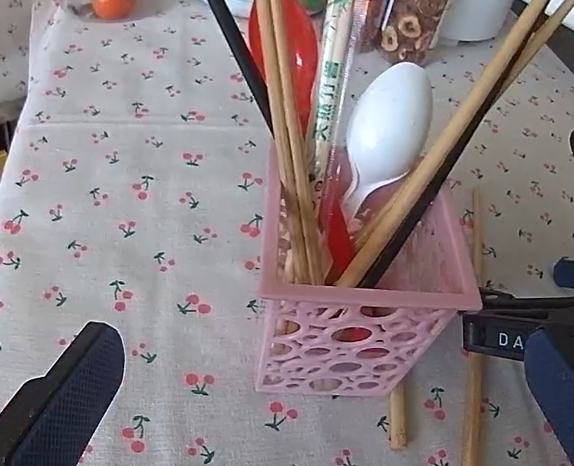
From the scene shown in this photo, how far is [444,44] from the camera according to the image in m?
0.486

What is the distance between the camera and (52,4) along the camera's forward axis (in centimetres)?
43.2

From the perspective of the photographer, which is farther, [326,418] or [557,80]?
[557,80]

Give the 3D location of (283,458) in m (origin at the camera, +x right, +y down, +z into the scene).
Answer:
(-0.003, 0.108, 0.211)

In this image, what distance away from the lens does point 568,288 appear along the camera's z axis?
295 millimetres

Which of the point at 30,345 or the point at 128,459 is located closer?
the point at 128,459

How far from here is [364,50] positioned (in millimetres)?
445

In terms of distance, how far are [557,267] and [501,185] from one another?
8.7cm

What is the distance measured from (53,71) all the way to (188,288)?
0.236m

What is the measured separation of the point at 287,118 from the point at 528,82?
42.0 centimetres

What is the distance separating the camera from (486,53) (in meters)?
0.493

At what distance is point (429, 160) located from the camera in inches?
7.40

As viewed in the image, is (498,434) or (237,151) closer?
(498,434)

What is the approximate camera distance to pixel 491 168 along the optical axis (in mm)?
368

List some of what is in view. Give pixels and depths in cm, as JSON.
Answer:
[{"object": "pink perforated basket", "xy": [370, 327], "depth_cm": 17.9}, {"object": "white spoon", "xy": [389, 131], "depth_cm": 18.8}, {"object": "cherry-print tablecloth", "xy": [155, 225], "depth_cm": 28.6}]

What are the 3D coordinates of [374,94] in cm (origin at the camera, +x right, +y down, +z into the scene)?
(3.6, -5.7, 19.1)

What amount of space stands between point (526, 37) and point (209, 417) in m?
0.224

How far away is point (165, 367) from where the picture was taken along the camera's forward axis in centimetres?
23.3
